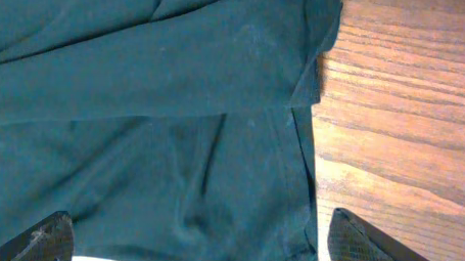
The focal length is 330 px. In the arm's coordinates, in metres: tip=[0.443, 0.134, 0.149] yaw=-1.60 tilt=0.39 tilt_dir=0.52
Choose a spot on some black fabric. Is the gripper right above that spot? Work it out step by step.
Black fabric: pixel (97, 95)
Going straight down, the gripper lands at: (243, 142)
Gap right in the image ≈ -0.117 m
Gap up in the image ≈ 0.034 m
Image right, in the arm's axes = (cos(yaw), sin(yaw)) = (cos(-1.60), sin(-1.60)) = (-0.029, -1.000)
Image up, in the arm's axes = (-sin(yaw), cos(yaw)) = (1.000, -0.029)
Move = gap right × image right + gap up × image up = -0.117 × (-0.029, -1.000) + 0.034 × (1.000, -0.029) = (0.037, 0.116) m
New position = tip + move = (0.443, 0.134) + (0.037, 0.116) = (0.480, 0.250) m
Distance to move = √(0.037² + 0.116²) = 0.122 m
Lined up (within 0.02 m)? 0.122 ≥ 0.02, so no
